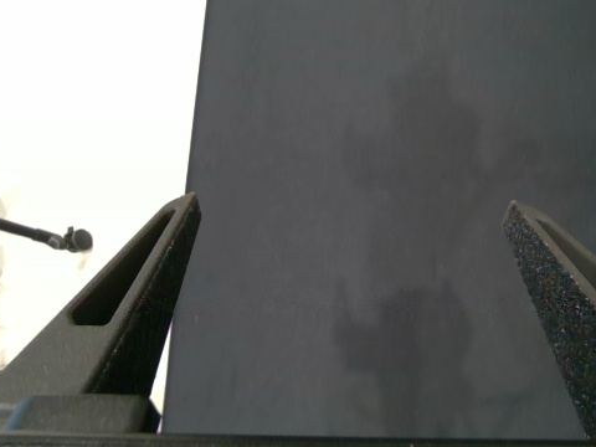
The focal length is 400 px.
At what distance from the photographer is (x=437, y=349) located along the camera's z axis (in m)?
0.381

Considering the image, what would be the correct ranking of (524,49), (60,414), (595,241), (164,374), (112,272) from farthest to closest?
(164,374) → (524,49) → (595,241) → (112,272) → (60,414)

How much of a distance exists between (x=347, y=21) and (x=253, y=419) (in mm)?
448

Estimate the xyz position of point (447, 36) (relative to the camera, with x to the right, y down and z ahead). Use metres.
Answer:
(0.160, -0.200, 0.421)

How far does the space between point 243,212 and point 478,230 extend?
0.817ft

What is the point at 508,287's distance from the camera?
370 mm

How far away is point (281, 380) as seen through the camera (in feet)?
1.378

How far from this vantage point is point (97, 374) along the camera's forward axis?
0.070m

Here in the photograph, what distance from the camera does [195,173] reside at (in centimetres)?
48.4

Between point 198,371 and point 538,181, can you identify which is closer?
point 538,181

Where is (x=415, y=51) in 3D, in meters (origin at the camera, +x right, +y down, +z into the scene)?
(0.127, -0.186, 0.428)

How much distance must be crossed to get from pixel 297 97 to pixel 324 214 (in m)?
0.140

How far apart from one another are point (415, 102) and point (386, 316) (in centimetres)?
22.5

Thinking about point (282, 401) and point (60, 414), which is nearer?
point (60, 414)

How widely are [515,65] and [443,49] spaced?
75 mm

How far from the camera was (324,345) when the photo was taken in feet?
1.353

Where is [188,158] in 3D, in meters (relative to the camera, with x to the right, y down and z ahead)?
(-0.131, -0.078, 0.490)

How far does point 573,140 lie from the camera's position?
0.370 metres

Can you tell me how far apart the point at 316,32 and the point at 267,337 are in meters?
0.348

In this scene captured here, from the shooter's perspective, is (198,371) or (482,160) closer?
(482,160)

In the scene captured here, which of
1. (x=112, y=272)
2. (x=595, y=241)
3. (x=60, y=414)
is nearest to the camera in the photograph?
(x=60, y=414)

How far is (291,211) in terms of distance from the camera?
44.3 cm

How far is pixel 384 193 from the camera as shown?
417 mm
